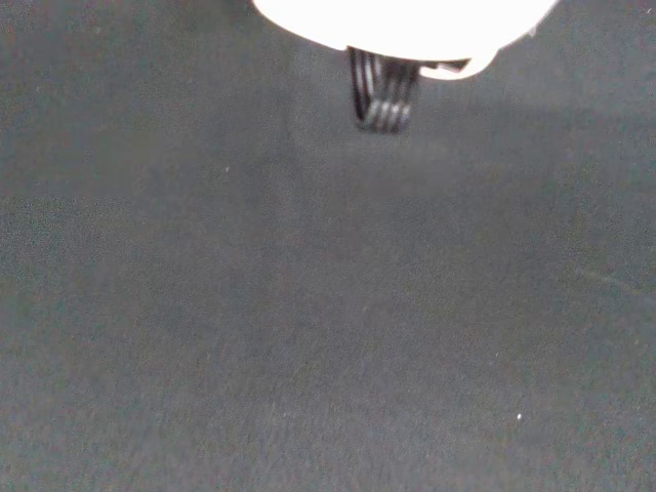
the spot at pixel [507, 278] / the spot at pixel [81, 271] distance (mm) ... 174
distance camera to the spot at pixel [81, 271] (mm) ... 264
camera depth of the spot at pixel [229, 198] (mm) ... 259
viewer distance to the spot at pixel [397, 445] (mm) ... 240
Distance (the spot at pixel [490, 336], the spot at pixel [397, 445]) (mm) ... 55
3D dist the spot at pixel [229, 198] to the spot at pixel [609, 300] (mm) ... 153
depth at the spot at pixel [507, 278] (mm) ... 241
